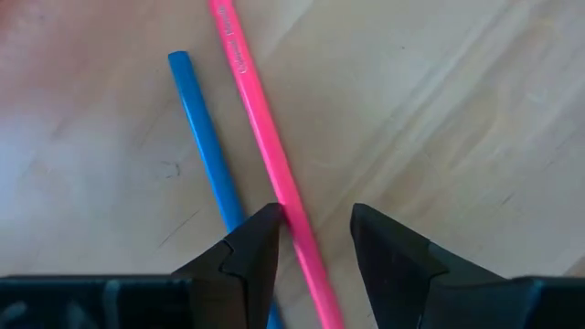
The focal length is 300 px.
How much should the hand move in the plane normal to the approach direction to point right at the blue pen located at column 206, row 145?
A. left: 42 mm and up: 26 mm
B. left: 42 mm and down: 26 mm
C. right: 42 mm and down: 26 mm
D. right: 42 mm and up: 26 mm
A. left: 42 mm and up: 26 mm

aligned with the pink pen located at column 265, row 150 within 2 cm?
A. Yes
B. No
B. No

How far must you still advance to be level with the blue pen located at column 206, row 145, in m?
0.007 m

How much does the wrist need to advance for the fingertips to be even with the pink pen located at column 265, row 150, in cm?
0.6 cm

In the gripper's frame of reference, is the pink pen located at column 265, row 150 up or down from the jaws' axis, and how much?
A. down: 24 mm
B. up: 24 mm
B. up: 24 mm

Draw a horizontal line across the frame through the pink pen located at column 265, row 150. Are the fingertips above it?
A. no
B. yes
A. no

